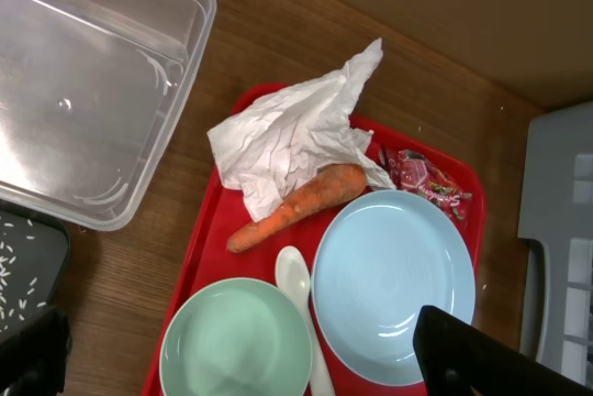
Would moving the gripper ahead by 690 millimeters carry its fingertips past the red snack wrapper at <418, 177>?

yes

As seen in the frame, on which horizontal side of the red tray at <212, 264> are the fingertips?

right

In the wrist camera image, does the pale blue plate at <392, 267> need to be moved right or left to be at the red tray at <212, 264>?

left

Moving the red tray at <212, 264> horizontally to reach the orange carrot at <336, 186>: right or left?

right

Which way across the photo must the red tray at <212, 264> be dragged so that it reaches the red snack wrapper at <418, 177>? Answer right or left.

right

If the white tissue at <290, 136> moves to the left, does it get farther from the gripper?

no

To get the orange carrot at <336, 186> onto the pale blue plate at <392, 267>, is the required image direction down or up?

down

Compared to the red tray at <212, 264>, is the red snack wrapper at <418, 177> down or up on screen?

up

